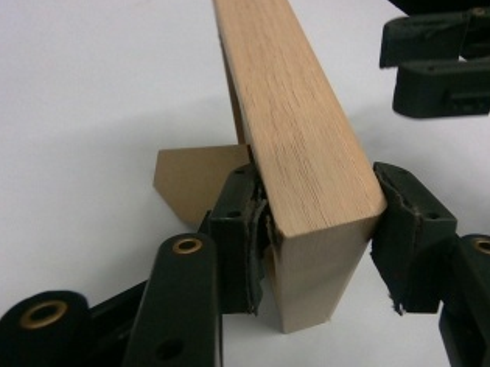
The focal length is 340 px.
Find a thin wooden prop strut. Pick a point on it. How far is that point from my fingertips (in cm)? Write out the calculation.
Where the fingertips would meet: at (315, 203), depth ≈ 11.4 cm
Thin wooden prop strut: at (325, 199), depth ≈ 7.3 cm
Forward = object depth - fingertip depth = 7.3 - 11.4 = -4.1 cm
Right of the fingertips ≈ -0.1 cm
Down from the fingertips ≈ -0.3 cm
Distance = √(forward² + right² + down²) = √((-4.1)² + (-0.1)² + (-0.3)²) = 4.1 cm
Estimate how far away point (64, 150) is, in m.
0.20
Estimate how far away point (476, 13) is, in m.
0.16
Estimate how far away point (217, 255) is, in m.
0.07
